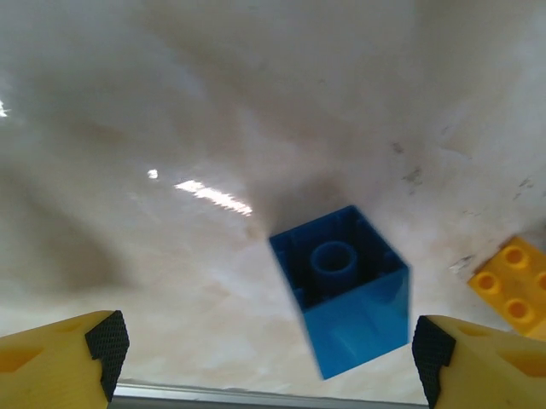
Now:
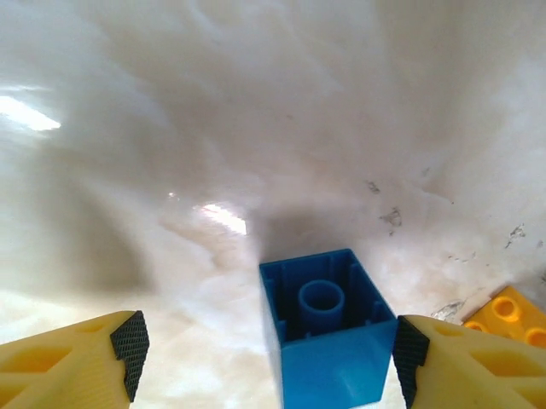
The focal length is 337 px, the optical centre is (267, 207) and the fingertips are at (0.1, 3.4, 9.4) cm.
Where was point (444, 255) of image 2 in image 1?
[459, 210]
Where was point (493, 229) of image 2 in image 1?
[504, 182]
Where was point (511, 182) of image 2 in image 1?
[525, 134]
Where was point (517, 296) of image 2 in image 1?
[524, 245]
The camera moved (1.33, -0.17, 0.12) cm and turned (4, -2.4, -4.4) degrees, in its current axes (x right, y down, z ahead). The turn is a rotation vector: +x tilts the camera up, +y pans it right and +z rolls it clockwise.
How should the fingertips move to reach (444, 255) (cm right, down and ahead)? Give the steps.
Same point in image 1: (459, 210)
Lens distortion: small
Corrected for the turn = (459, 210) rotated by (-4, 2.4, 4.4) degrees = (477, 250)
Parallax in x = 477 - 444 = 33 px
Pixels from centre = 477 - 267 = 210 px
Depth = (focal length * move right - pixels from centre * move ahead) / parallax = (337 * 1.33 - 210 * 0.12) / 33 = (448.21 - 25.2) / 33 = 423.01 / 33 = 12.8 cm
Right of the camera = (x - centre x) * depth / focal length = (444 - 267) * 12.8 / 337 = 6.7 cm
Down from the camera = (y - centre y) * depth / focal length = (255 - 207) * 12.8 / 337 = 1.8 cm
From the fingertips = (right, down, depth) - fingertips = (6.7, 1.8, 12.8) - (0.1, 3.4, 9.4) = (6.6, -1.6, 3.4) cm
Between the fingers? no
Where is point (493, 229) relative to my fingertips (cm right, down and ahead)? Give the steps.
Same point in image 1: (504, 182)
Lens distortion: small
Corrected for the turn = (504, 182) rotated by (-4, 2.4, 4.4) degrees = (526, 224)
Parallax in x = 526 - 493 = 33 px
Pixels from centre = 526 - 267 = 259 px
Depth = (focal length * move right - pixels from centre * move ahead) / parallax = (337 * 1.33 - 259 * 0.12) / 33 = (448.21 - 31.08) / 33 = 417.13 / 33 = 12.6 cm
Right of the camera ≈ 8.6 cm
Down from the camera ≈ 0.8 cm
From the fingertips = (right, down, depth) - fingertips = (8.6, 0.8, 12.6) - (0.1, 3.4, 9.4) = (8.5, -2.6, 3.2) cm
Between the fingers? no
